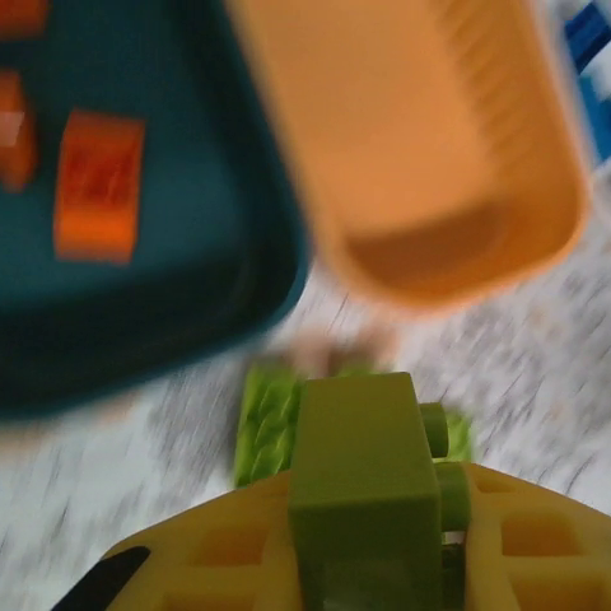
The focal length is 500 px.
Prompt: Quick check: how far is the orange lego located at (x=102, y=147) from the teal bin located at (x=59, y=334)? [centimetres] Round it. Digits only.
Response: 9

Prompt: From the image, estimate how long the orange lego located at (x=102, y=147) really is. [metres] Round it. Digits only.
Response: 0.07

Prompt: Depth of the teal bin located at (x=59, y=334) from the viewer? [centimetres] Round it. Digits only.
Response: 23

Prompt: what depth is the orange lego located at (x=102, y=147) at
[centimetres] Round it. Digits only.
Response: 23

